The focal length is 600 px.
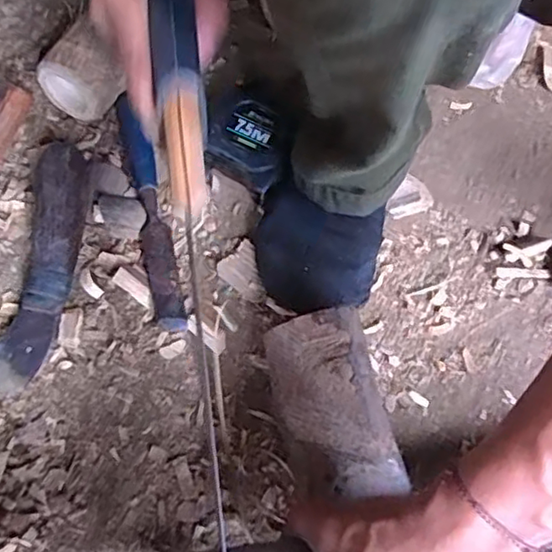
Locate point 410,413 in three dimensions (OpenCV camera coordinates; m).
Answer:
(0.097, 0.101, 0.468)

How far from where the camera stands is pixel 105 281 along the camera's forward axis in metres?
0.491

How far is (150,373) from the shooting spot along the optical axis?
1.526 feet

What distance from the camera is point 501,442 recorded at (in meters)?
0.283

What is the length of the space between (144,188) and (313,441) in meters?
0.255

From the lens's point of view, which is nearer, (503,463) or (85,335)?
(503,463)

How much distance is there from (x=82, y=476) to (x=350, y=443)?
0.194 meters

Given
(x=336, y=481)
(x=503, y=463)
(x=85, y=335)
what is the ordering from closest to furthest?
(x=503, y=463) < (x=336, y=481) < (x=85, y=335)

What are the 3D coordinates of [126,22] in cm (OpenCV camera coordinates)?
(-8.5, -14.2, 32.3)

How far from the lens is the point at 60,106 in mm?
545

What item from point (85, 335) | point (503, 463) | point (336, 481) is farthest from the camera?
point (85, 335)

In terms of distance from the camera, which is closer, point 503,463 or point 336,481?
point 503,463

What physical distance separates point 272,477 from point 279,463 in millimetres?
11

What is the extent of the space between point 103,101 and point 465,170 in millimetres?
331

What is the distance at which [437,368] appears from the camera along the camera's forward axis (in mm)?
484

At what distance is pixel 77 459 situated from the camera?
440 mm

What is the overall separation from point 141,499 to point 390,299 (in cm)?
24.7

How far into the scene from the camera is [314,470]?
0.403 meters

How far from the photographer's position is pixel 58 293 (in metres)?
0.473

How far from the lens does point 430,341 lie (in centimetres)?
49.2

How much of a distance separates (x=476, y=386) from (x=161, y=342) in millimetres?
244

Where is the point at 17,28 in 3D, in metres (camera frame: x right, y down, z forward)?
(-0.277, -0.263, 0.605)
